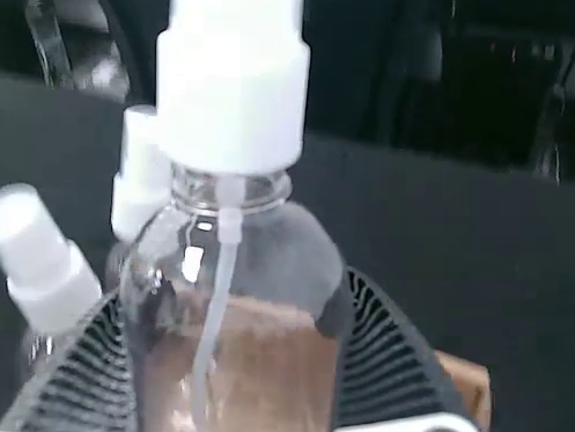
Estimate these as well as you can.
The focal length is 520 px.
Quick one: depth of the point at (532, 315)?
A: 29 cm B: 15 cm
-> A
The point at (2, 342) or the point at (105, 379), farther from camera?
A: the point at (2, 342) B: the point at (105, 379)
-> A
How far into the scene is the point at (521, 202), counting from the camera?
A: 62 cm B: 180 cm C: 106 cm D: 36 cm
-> D
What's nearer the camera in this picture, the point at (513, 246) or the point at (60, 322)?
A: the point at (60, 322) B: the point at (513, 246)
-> A
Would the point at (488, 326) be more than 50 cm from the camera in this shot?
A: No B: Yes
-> A
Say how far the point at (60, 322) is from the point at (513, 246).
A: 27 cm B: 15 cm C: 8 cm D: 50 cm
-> A
